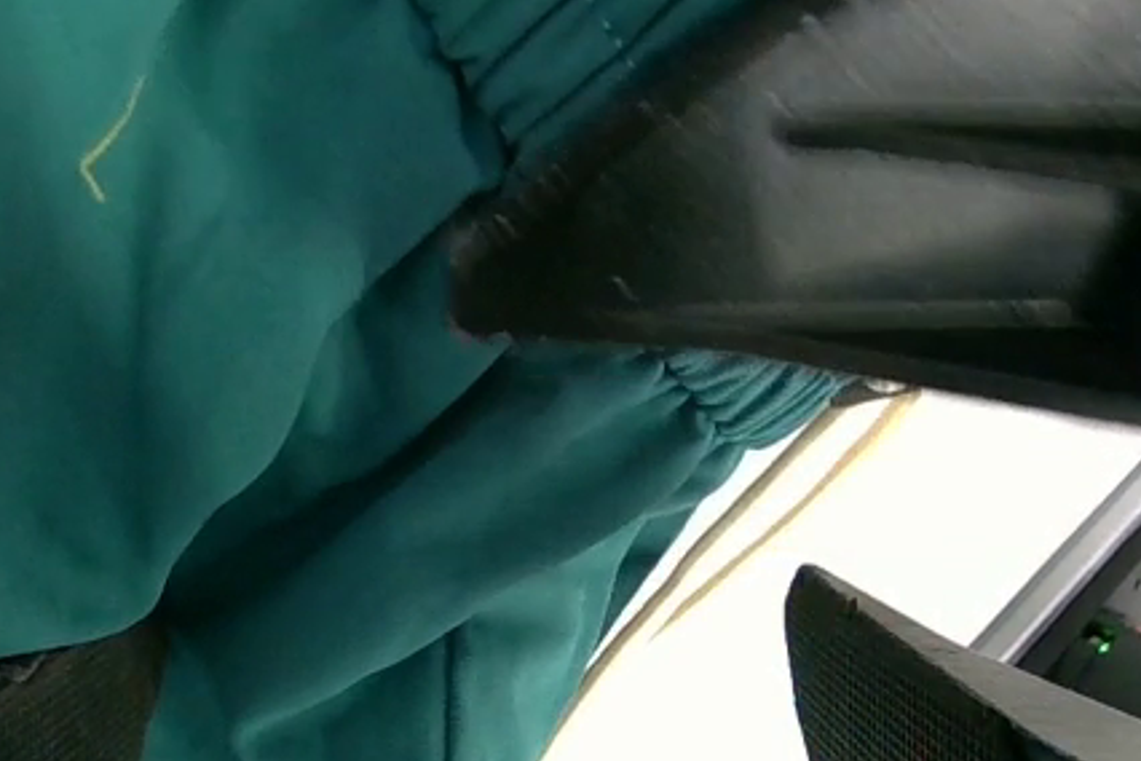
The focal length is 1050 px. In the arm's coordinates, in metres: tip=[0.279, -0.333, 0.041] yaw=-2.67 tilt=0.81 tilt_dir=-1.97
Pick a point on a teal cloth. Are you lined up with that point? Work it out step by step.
Teal cloth: pixel (46, 146)
Where the gripper would land if lowered vertically: (423, 566)
Offset right in the picture ≈ -0.043 m
Offset up in the picture ≈ 0.063 m
Picture right, in the arm's axes = (cos(yaw), sin(yaw)) = (cos(-2.67), sin(-2.67)) = (-0.891, -0.454)
Picture up, in the arm's axes = (-sin(yaw), cos(yaw)) = (0.454, -0.891)
Move = offset right * picture right + offset up * picture up = -0.043 * (-0.891, -0.454) + 0.063 * (0.454, -0.891) = (0.067, -0.037) m
New position = tip + move = (0.279, -0.333) + (0.067, -0.037) = (0.346, -0.370) m
Distance to move = sqrt(0.067^2 + (-0.037)^2) = 0.077 m
Lined up (within 0.02 m)? 0.077 >= 0.02, so no
